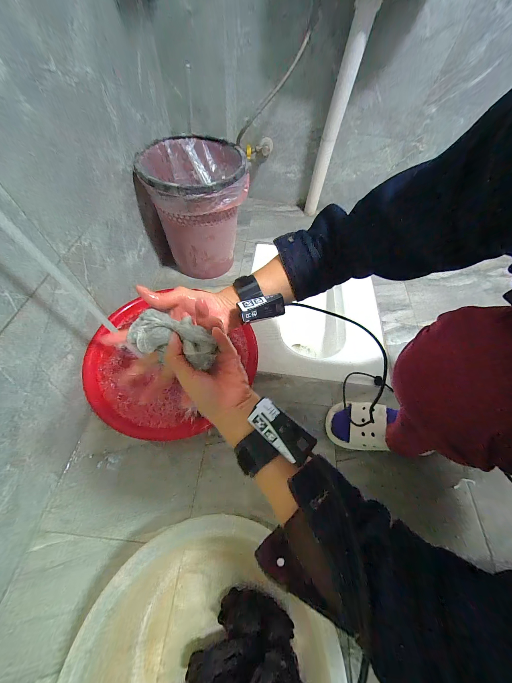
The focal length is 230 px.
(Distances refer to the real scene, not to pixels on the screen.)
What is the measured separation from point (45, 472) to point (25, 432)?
0.11 metres

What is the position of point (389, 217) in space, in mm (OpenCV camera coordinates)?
(162, -150, 274)

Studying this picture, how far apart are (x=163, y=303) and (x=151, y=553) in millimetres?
360

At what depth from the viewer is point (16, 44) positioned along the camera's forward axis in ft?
0.95

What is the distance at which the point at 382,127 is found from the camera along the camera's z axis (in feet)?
2.57

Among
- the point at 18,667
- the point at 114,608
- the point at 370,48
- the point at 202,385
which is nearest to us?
the point at 202,385

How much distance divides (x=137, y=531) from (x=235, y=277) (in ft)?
2.30

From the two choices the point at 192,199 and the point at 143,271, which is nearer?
the point at 192,199

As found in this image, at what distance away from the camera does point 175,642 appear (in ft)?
1.19

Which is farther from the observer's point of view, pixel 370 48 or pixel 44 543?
pixel 370 48

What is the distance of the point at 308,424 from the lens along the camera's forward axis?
552 mm

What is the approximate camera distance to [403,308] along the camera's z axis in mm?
773

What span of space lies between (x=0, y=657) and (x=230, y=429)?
517 mm

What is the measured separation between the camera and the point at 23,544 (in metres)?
0.39

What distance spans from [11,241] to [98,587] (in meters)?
0.56

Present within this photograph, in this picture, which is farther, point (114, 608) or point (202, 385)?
point (114, 608)

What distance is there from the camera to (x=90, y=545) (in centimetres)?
41.4

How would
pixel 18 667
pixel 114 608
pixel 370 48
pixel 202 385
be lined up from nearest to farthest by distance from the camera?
pixel 202 385, pixel 114 608, pixel 18 667, pixel 370 48

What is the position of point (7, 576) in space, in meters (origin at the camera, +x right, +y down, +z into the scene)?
(-0.412, 0.390, 0.375)

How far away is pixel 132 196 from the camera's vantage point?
554mm

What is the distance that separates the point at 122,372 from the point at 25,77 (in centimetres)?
45.5

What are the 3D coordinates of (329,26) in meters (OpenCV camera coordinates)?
(0.191, -0.816, 0.586)

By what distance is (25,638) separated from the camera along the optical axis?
0.35 meters
